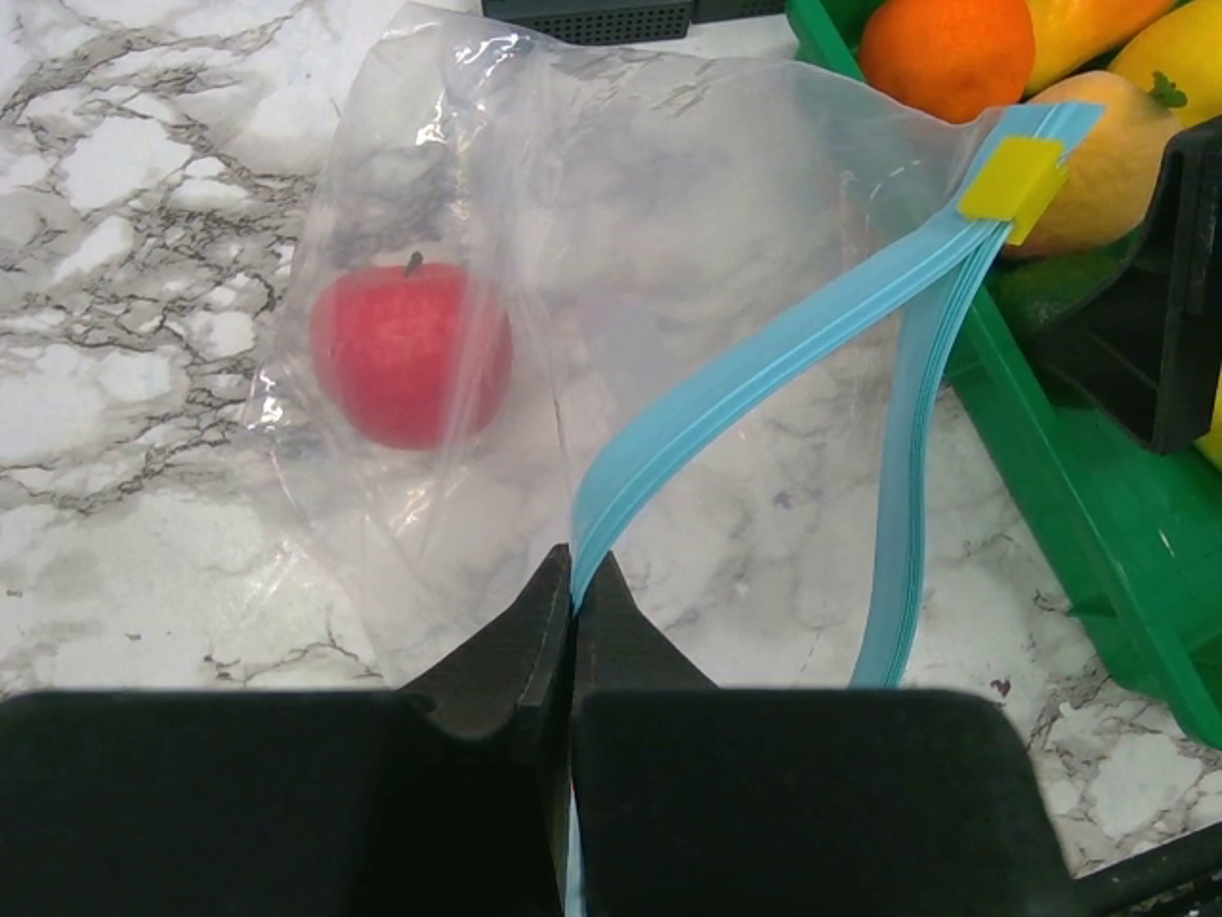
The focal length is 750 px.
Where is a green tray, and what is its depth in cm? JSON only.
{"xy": [1127, 574], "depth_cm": 29.7}
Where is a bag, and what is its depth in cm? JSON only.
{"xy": [625, 300], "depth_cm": 35.8}
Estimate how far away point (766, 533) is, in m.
0.350
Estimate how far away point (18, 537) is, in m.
0.323
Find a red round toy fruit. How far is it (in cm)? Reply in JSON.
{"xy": [388, 325], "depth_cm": 27.6}
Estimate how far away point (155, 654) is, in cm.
32.2
